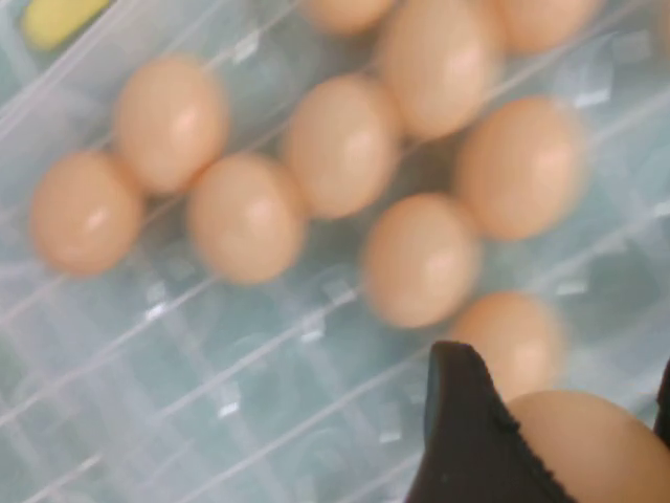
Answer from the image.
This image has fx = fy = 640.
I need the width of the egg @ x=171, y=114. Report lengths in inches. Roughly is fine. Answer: About 2in across.
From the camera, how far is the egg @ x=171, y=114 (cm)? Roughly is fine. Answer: About 25cm from the camera.
